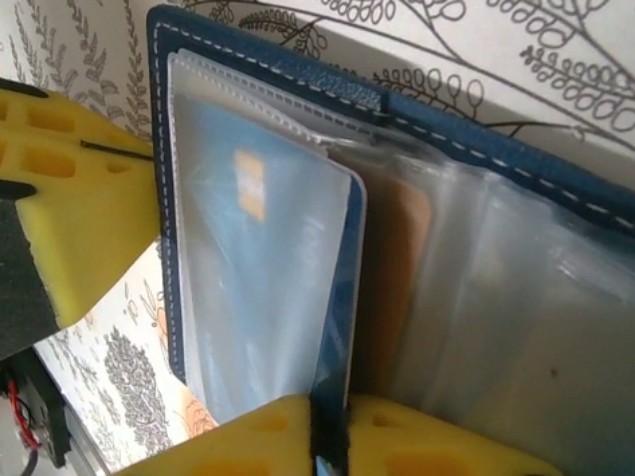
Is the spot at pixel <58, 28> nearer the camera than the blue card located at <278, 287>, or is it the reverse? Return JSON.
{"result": "blue card located at <278, 287>"}

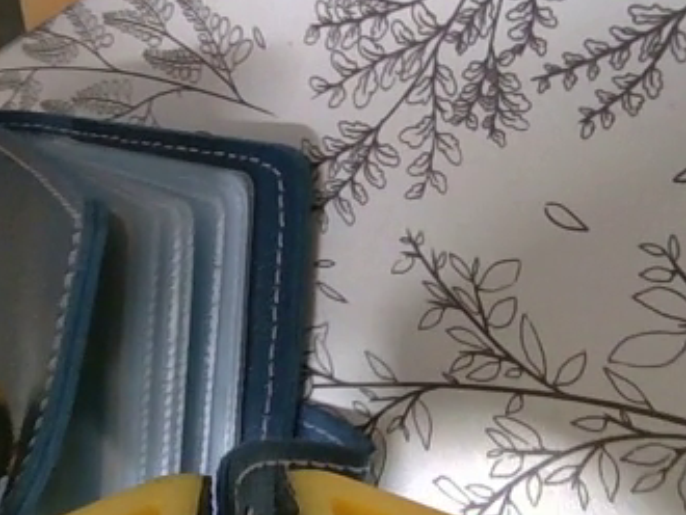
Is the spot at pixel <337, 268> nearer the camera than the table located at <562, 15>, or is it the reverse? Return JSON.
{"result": "table located at <562, 15>"}

